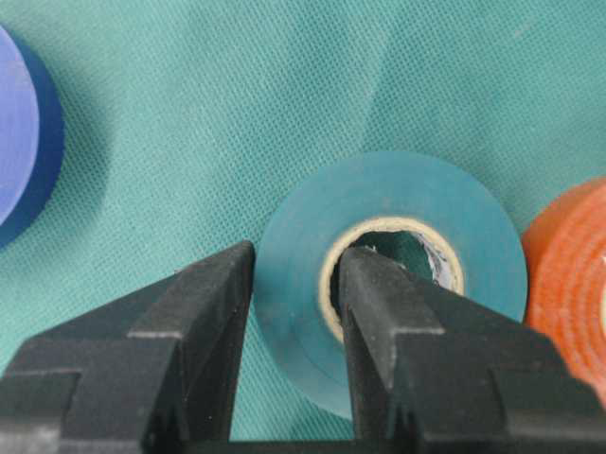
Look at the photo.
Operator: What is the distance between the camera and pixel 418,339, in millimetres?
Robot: Its depth is about 87 mm.
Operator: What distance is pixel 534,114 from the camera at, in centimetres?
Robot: Estimated at 16.4 cm.
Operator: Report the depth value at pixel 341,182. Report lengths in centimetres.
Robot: Somewhere near 14.2 cm.
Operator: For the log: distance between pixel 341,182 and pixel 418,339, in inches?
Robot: About 2.4 in apart.
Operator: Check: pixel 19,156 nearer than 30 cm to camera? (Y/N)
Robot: Y
